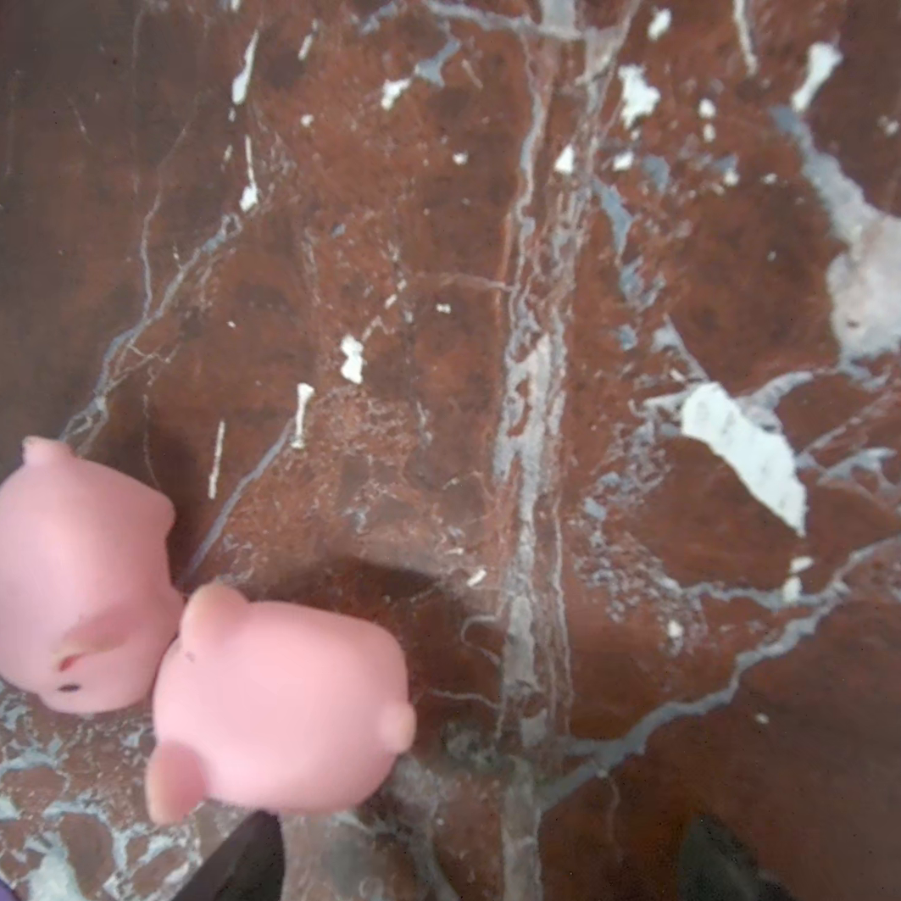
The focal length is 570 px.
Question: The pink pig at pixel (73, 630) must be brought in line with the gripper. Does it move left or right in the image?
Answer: Right

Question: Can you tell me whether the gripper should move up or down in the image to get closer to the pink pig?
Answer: Up

